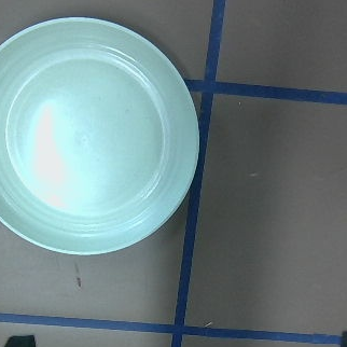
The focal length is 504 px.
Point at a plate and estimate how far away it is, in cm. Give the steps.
Location: (80, 136)
Edges: (80, 17), (80, 255)
Size in pixels = 255 − 17 = 238 px
Actual size ≈ 19.8 cm
Depth = focal length × actual size ÷ size in pixels = 504 × 19.8 ÷ 238 = 41.9 cm
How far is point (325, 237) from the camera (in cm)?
47.8
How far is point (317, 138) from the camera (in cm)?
44.9
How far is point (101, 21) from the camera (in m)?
0.396
